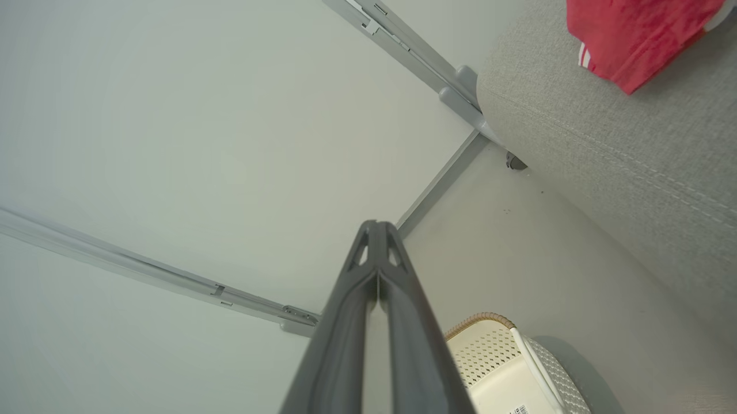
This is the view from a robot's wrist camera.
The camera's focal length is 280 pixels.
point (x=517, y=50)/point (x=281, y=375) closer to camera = point (x=517, y=50)
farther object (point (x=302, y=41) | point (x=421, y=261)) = point (x=421, y=261)
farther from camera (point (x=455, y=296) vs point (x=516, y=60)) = point (x=455, y=296)
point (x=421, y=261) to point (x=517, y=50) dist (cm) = 65.7
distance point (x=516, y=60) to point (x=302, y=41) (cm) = 52.2
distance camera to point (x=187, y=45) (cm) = 65.2
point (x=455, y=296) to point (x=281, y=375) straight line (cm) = 58.9
